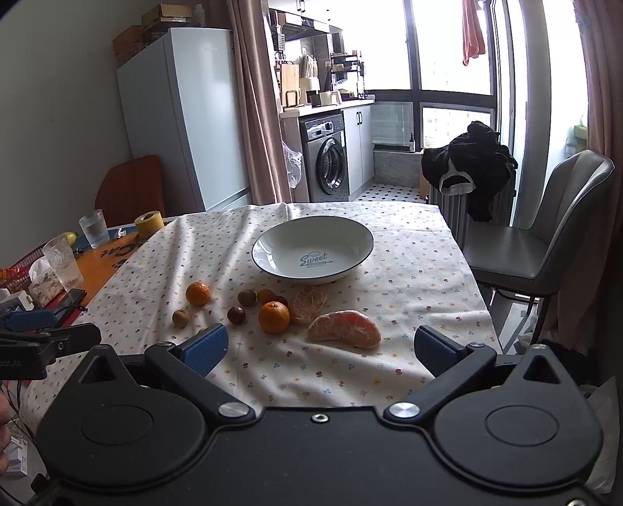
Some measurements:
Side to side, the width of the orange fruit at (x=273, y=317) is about 4 centimetres.
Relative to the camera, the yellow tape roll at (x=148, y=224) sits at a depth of 65 centimetres.
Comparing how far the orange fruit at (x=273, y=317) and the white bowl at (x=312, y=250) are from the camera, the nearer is the orange fruit.
